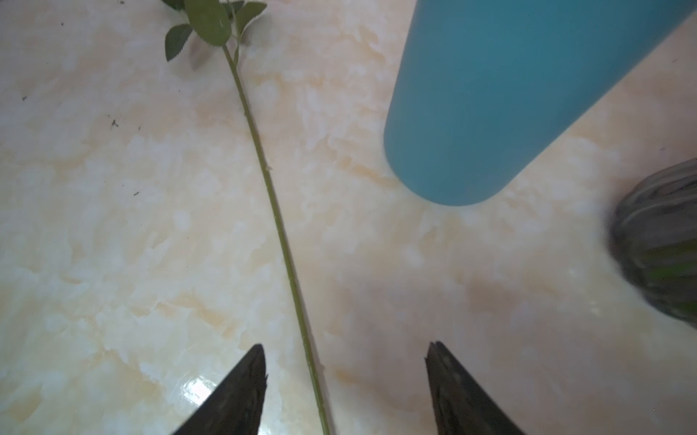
What is the forward (approach-axis) distance from the jaw tips to the stem near <294, 281>?
around 7.1 cm
How far does the blue vase near <506, 68> sit to either side of the jaws?
right: 5.8 cm
lateral offset of the stem near <294, 281> from the gripper fingers?
left: 3.4 cm
What forward advance puts the fingertips level with the blue vase near <506, 68>?
around 3.7 cm
In the gripper's camera frame: up or down to point at the blue vase near <506, 68>?
up
